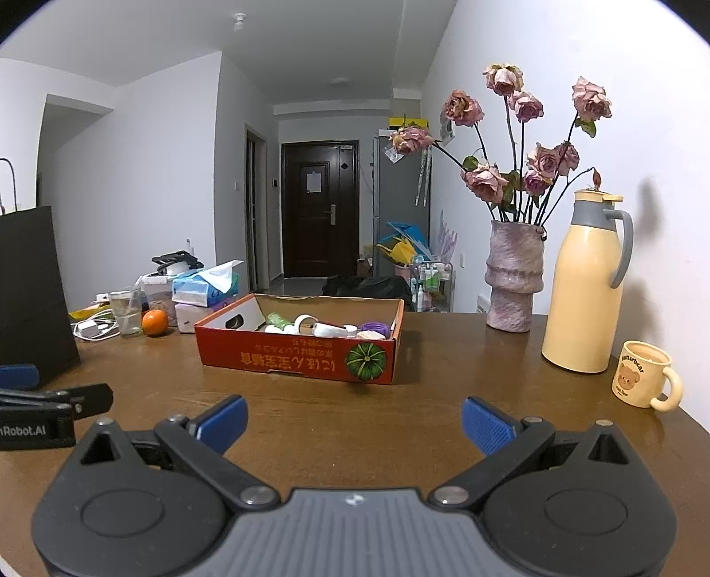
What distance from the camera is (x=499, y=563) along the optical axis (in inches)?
1.46

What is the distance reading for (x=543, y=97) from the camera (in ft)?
2.594

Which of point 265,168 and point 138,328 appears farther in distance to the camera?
point 265,168

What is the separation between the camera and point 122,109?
2.269 m

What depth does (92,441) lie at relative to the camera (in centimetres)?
6.3

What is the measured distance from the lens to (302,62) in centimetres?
271.8

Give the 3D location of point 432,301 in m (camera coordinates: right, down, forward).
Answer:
(0.529, -0.135, 2.248)

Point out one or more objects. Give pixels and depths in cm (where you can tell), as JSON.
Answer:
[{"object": "pale yellow bear-printed mug", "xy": [641, 380]}, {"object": "cream thermos jug", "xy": [584, 284], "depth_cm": 44.7}, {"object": "purple cap", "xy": [375, 327]}]

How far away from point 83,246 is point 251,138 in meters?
2.384

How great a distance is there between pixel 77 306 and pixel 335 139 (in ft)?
13.736

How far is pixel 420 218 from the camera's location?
3.101 metres

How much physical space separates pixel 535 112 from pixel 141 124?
350.2 centimetres

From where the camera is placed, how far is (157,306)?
27.49 inches

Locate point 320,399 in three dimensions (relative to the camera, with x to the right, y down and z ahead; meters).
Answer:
(-0.048, 0.106, 0.434)

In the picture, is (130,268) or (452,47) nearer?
(452,47)

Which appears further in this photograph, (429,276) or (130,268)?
(130,268)

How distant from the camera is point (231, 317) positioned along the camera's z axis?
23.77 inches

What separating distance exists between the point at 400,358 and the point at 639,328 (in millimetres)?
522
